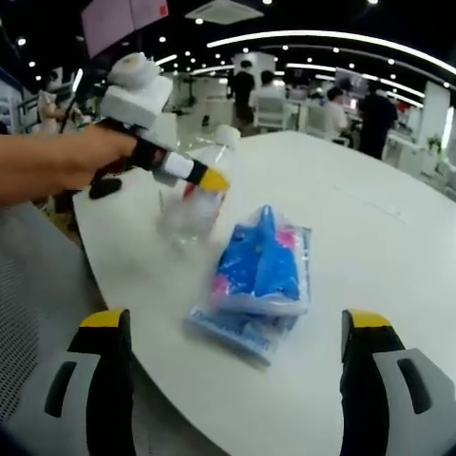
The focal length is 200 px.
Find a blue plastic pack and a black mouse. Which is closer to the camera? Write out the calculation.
Blue plastic pack: at (262, 277), depth ≈ 19.9 cm
Black mouse: at (104, 187), depth ≈ 45.0 cm
Depths: 19.9 < 45.0
Closer: blue plastic pack
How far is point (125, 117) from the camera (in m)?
0.154
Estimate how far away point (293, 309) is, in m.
0.176
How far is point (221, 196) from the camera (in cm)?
25.8
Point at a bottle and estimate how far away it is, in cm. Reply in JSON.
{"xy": [193, 218], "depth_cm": 26.2}
